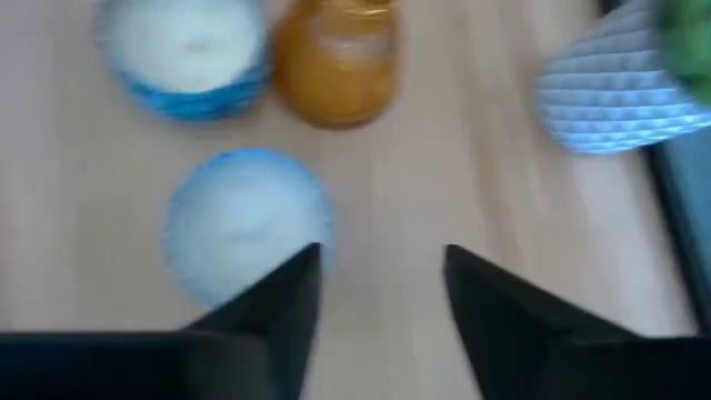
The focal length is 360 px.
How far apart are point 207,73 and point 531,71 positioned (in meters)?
0.373

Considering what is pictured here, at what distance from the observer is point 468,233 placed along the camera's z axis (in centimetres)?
34.7

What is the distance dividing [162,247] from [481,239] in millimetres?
285

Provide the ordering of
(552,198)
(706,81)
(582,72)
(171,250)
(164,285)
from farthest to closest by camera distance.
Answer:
1. (552,198)
2. (582,72)
3. (706,81)
4. (164,285)
5. (171,250)

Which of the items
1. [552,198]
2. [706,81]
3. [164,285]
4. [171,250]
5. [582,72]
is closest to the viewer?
[171,250]

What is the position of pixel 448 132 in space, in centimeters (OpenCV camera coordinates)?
(9.4, -6.5, 35.9)

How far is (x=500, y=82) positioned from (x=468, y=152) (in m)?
0.092

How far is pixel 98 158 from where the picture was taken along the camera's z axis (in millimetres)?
153

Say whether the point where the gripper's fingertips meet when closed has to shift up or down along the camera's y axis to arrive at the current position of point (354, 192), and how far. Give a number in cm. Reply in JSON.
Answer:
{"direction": "up", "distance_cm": 2.1}

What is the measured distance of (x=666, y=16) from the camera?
0.867ft

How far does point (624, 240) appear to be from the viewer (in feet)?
1.284

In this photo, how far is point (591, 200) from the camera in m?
0.389

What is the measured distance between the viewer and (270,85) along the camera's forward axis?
17.3cm

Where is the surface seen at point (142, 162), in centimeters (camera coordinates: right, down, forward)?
(-9.2, -1.5, 15.6)

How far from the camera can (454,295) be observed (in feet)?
0.317

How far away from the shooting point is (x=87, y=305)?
144 mm

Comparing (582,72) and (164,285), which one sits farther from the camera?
(582,72)

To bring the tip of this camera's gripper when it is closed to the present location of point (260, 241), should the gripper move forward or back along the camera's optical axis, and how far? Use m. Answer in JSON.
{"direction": "forward", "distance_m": 0.027}

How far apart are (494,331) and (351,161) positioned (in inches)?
4.61

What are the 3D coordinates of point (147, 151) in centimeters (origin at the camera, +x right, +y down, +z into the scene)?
(-9.1, -2.0, 15.8)

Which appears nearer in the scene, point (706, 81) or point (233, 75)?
point (233, 75)

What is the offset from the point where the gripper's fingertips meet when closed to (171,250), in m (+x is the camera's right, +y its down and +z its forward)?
(-0.075, 0.000, 0.019)

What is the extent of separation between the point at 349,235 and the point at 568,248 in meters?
0.302

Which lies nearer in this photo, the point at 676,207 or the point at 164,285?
the point at 164,285

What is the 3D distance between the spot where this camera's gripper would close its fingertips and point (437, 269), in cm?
8.1

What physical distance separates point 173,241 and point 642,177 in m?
0.488

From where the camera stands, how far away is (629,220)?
0.397 metres
